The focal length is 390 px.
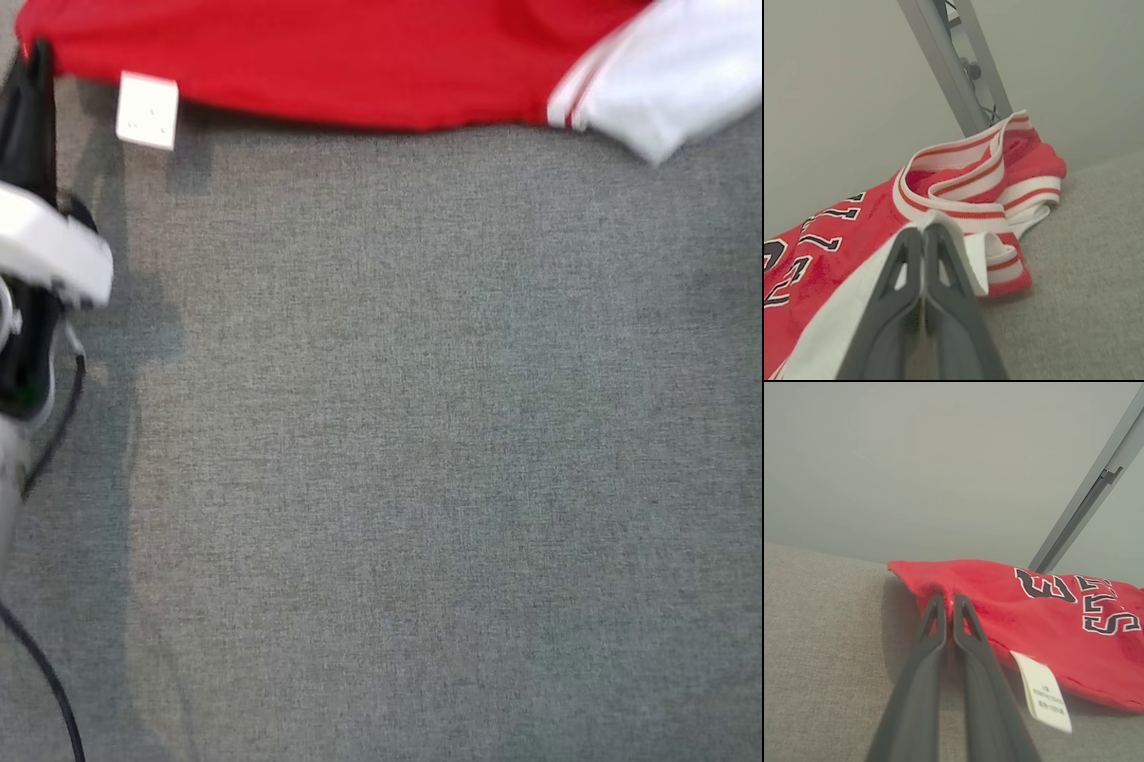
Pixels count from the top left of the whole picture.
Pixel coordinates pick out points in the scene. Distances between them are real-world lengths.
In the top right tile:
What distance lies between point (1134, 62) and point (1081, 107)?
0.07m

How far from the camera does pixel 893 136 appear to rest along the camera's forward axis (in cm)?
53.3

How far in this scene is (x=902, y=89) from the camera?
0.50m

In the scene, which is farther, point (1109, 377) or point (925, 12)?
point (925, 12)

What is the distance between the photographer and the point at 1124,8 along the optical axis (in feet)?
1.42

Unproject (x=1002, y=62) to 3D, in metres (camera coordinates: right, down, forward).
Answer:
(0.057, -0.153, 0.477)

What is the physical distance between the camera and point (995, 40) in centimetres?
46.6

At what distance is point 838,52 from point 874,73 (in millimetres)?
51

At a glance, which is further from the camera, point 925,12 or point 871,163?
point 871,163

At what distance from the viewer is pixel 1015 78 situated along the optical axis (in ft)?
1.59

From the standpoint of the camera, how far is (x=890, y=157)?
21.62 inches

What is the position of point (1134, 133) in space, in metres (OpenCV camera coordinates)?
(0.220, -0.070, 0.502)

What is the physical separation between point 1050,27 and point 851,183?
33.6 cm

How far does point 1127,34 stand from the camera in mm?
446

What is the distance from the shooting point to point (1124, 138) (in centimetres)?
50.6

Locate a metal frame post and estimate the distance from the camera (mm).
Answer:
[927,15], 458 mm

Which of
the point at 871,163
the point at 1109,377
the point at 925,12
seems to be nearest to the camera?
the point at 1109,377

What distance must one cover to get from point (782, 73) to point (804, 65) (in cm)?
3.6
